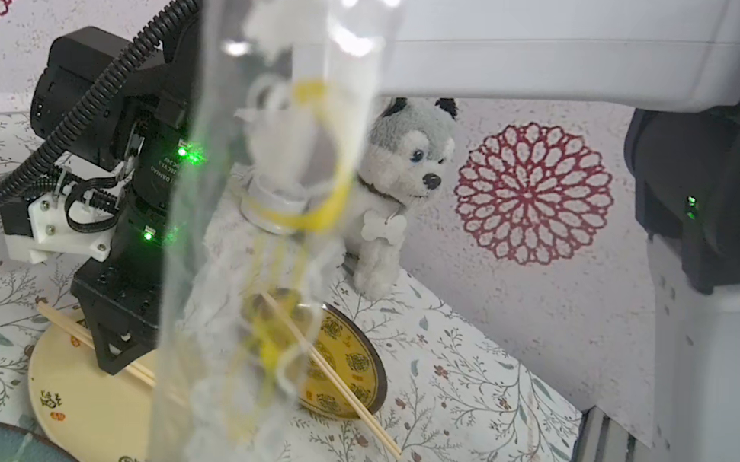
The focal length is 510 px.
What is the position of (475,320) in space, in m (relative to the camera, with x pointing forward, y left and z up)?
(0.829, -0.136, -0.121)

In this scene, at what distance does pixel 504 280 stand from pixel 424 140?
264 mm

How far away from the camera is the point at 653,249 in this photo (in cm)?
32.5

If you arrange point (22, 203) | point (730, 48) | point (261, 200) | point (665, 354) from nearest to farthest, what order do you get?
1. point (261, 200)
2. point (730, 48)
3. point (22, 203)
4. point (665, 354)

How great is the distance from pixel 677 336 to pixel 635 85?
142mm

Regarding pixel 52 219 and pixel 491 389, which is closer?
pixel 52 219

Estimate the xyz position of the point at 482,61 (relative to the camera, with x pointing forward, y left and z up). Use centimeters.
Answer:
(24.4, -4.3, 6.8)

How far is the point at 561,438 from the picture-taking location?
2.261ft

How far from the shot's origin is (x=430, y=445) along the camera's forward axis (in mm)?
547

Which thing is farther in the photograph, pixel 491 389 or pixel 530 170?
pixel 530 170

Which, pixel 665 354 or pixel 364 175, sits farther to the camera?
pixel 364 175

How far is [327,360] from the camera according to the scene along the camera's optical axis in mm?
553

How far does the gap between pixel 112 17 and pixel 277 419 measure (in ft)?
2.463

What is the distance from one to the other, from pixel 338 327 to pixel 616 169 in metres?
0.378

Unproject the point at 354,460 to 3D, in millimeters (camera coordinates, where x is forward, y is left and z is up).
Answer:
(471, 18, -189)

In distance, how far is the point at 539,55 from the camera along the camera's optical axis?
243mm

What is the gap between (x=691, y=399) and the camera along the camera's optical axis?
33.8 cm

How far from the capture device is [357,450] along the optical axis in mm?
485

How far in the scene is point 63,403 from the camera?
317mm

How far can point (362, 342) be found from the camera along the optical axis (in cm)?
58.8

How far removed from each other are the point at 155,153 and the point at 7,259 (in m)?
0.245

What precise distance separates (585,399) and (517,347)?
3.64 inches

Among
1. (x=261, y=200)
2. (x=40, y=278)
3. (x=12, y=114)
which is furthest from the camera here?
(x=12, y=114)
